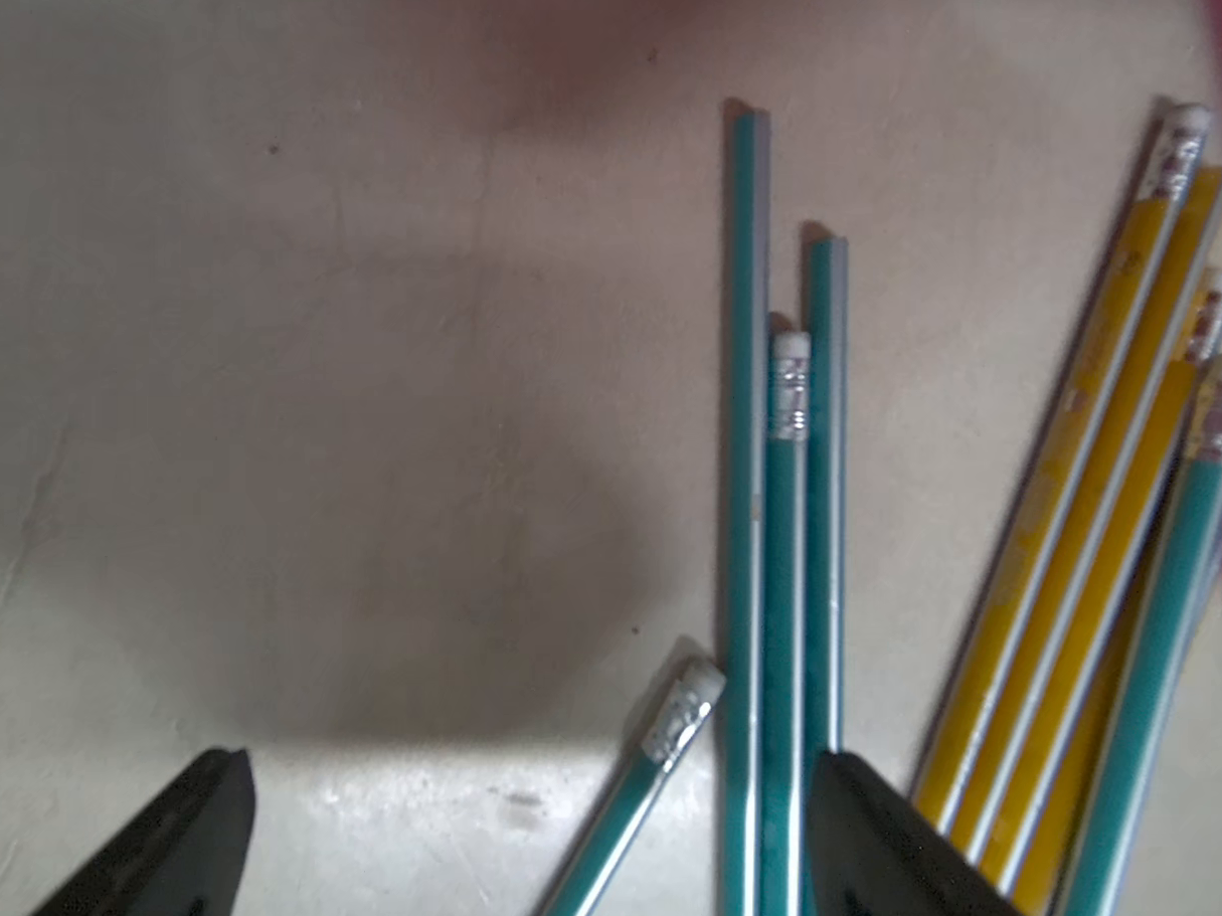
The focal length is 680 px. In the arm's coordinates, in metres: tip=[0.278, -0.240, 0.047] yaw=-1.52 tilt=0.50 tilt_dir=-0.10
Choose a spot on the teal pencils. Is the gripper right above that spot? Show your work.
Teal pencils: at (782, 601)
Where the gripper would land: (528, 695)
Error right in the image ≈ 0.048 m
Error up in the image ≈ 0.017 m
Image right, in the arm's axes = (cos(yaw), sin(yaw)) = (cos(-1.52), sin(-1.52)) = (0.051, -0.999)
Image up, in the arm's axes = (-sin(yaw), cos(yaw)) = (0.999, 0.051)
Move = error right × image right + error up × image up = 0.048 × (0.051, -0.999) + 0.017 × (0.999, 0.051) = (0.019, -0.047) m
Goal = tip + move = (0.278, -0.240) + (0.019, -0.047) = (0.297, -0.287) m
Length of the move = √(0.019² + (-0.047)²) = 0.051 m
Lined up (within 0.02 m)? 0.051 ≥ 0.02, so no
